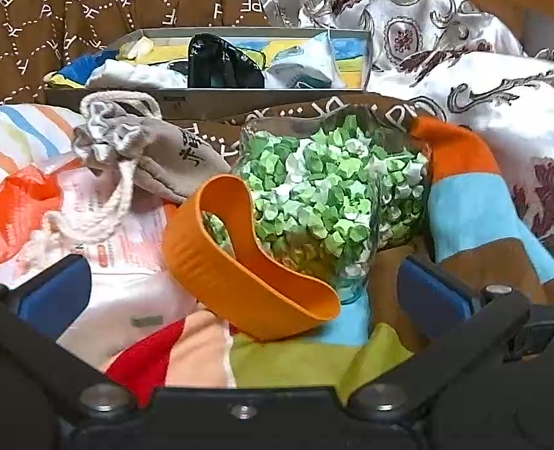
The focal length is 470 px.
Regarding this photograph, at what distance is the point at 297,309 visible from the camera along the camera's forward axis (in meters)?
0.20

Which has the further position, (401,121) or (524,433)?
(401,121)

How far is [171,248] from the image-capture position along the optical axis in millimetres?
212

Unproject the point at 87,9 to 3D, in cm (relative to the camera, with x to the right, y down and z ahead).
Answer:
(-30.3, -33.9, 64.4)

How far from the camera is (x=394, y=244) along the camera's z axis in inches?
10.49

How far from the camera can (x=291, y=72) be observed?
0.43 metres

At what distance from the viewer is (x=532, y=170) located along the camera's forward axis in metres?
0.29

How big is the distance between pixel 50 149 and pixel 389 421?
315 mm

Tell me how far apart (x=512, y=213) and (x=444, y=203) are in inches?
1.65

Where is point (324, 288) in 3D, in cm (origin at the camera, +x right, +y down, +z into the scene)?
(2.2, 3.0, 21.6)

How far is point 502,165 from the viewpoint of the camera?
30.6 centimetres

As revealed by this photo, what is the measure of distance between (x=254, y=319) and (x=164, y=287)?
0.04 m

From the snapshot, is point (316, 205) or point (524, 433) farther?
point (316, 205)

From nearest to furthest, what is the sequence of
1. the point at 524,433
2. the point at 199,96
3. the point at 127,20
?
the point at 524,433, the point at 199,96, the point at 127,20

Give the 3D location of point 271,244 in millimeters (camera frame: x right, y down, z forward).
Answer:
(-3, 11, 265)

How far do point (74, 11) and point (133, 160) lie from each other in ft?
1.82

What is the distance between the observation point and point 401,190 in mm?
274

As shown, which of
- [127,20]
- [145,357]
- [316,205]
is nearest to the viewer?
[145,357]

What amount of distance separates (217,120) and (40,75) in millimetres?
304

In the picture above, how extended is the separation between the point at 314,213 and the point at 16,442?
225mm

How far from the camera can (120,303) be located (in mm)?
198

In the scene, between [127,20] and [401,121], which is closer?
[401,121]

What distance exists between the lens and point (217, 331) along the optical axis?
21.5 centimetres
